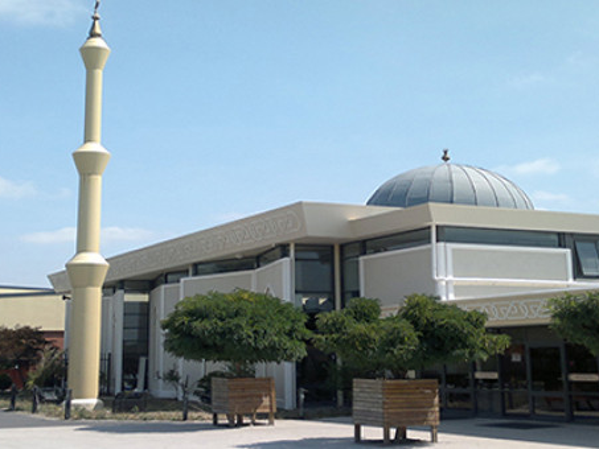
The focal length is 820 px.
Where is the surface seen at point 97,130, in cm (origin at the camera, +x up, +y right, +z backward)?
(355, -758, -3136)

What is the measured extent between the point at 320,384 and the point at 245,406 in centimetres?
699

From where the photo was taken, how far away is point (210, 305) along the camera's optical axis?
2183 cm

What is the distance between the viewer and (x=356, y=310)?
17.7 m

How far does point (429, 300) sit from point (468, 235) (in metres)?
7.84

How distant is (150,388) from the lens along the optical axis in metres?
40.6

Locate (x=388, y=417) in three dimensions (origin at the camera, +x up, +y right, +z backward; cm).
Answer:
(-372, 170, -1570)

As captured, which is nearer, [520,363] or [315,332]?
[520,363]

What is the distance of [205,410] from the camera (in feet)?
93.6

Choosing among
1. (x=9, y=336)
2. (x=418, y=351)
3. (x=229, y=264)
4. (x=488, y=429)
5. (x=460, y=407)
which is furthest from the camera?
(x=9, y=336)

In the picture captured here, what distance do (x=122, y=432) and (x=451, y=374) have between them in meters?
9.45

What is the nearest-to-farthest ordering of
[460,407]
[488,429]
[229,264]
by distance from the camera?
1. [488,429]
2. [460,407]
3. [229,264]

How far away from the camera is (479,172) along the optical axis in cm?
3203

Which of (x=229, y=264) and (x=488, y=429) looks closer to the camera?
(x=488, y=429)

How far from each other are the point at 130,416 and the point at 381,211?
10.1 meters

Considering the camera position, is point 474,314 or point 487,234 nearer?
point 474,314

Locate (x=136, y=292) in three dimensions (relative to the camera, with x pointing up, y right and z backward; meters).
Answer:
(-3.48, -8.29, -42.57)

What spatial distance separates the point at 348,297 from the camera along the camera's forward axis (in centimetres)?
2761

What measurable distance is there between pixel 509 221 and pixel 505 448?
411 inches

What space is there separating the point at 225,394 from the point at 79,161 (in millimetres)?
13189

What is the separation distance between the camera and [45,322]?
56993 mm

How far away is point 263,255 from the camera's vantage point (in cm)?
3041

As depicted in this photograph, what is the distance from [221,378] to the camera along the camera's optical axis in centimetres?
2187
